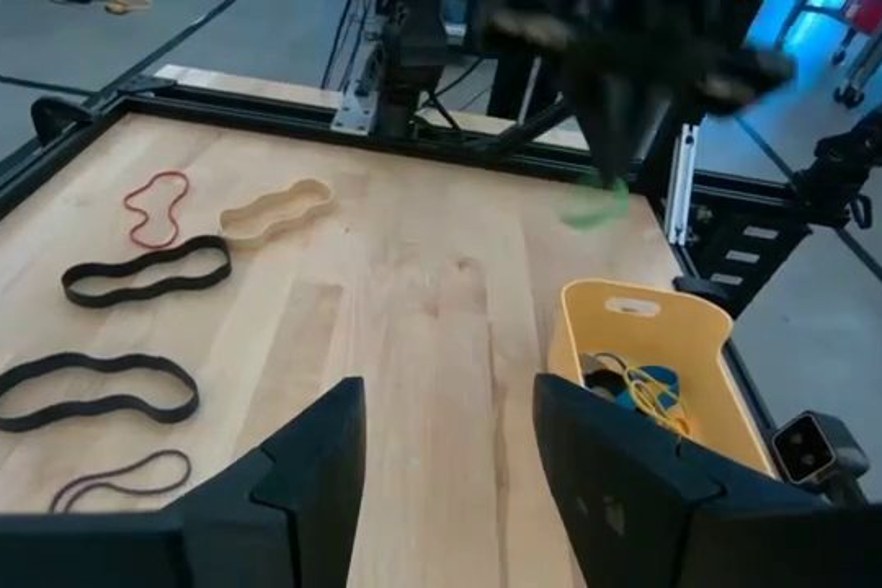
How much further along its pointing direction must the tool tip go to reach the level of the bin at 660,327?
Roughly 32.1 cm.
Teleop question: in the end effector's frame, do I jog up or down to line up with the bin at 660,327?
The gripper should go down.
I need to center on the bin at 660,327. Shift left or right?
The answer is right.
